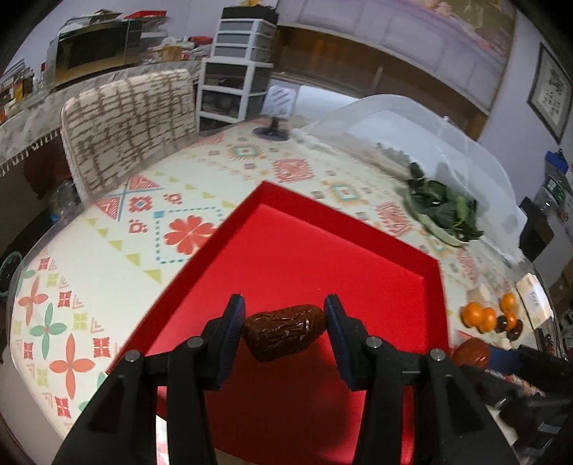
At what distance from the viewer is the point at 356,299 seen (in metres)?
0.197

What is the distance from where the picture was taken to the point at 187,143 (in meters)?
0.341

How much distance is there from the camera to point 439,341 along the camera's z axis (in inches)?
6.10

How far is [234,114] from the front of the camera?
121.2 cm

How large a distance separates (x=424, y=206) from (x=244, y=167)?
0.308m

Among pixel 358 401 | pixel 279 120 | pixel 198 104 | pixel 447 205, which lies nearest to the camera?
pixel 358 401

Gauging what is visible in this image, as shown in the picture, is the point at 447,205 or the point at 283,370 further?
the point at 447,205

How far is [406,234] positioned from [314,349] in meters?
0.241

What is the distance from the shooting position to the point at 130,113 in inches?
13.33

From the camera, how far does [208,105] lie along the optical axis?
122.0cm

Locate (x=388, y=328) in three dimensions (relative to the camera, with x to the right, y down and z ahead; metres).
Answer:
(0.099, 0.082, 0.181)

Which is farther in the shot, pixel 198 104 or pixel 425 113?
pixel 198 104

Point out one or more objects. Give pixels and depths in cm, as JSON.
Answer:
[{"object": "red tray", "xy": [303, 257], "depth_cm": 21.7}, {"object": "dark date", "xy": [284, 330], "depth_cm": 10.1}]

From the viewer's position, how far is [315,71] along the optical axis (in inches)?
46.86

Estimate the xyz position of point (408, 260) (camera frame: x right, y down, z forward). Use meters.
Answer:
(0.147, 0.021, 0.233)

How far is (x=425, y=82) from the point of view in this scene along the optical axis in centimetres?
91.9

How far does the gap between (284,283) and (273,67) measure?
1587 mm

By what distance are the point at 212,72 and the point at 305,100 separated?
2.596 feet
